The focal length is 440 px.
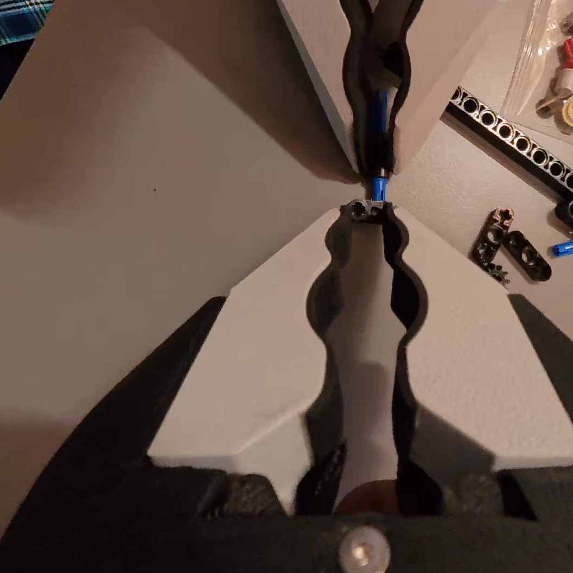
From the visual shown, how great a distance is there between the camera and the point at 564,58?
0.483 feet

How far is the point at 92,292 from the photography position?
0.161 meters

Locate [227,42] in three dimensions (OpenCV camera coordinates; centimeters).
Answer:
(-1.9, -8.7, 15.6)

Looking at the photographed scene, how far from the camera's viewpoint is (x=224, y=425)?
72mm

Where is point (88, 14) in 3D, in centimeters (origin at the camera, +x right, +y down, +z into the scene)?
(-6.4, -9.3, 15.7)

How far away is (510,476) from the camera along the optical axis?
59 mm

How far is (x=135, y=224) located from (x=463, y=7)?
0.122 meters

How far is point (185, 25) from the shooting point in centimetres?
15.6

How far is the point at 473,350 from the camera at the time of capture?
3.02 inches

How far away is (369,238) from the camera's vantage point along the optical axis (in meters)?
0.156

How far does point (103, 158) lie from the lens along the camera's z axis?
159 millimetres

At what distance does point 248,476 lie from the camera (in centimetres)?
6.5

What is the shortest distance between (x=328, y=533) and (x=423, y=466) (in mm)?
28

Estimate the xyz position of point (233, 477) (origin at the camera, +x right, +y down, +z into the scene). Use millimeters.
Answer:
(-6, 27, 67)
